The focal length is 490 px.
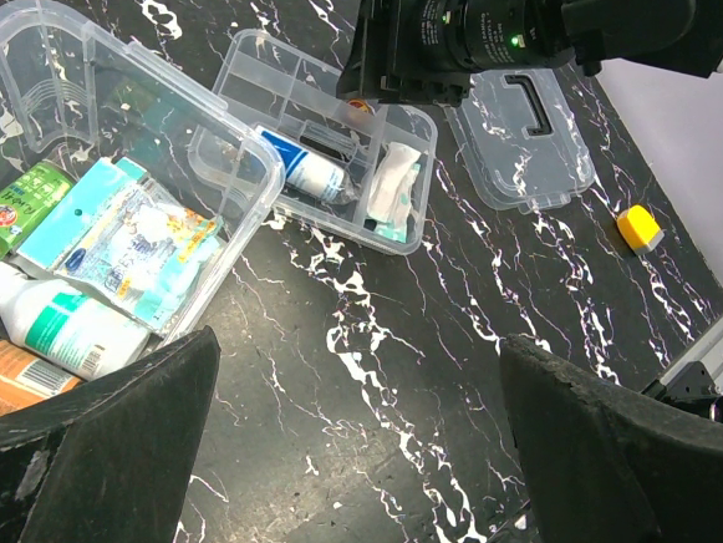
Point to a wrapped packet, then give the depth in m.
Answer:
(393, 183), 0.448 m

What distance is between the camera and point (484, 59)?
30.0 cm

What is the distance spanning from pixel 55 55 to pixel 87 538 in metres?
0.289

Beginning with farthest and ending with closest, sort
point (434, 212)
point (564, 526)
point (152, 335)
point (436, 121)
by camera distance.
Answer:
point (436, 121) → point (434, 212) → point (152, 335) → point (564, 526)

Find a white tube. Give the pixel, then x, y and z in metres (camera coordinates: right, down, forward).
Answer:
(307, 171), at (-0.044, -0.082, 0.400)

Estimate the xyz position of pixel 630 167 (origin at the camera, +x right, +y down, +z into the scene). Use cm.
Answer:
(35.5, -13.7, 64.2)

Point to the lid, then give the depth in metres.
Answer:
[508,158], 0.546 metres

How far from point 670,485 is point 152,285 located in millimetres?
300

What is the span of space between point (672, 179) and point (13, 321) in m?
0.755

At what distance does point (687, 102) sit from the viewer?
0.641m

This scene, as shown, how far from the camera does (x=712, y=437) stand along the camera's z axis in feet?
0.225

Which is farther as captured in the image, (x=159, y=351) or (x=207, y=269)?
(x=207, y=269)

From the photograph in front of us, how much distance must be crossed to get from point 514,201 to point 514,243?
4.8 centimetres

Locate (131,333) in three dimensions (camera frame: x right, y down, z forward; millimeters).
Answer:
(-139, 37, 293)

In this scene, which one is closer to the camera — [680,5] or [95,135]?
[680,5]

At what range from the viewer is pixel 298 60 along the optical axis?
467 millimetres

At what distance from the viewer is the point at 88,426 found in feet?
0.260

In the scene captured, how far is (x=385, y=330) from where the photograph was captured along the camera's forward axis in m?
0.416

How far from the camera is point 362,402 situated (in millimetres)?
388

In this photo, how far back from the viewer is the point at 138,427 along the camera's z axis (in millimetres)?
97
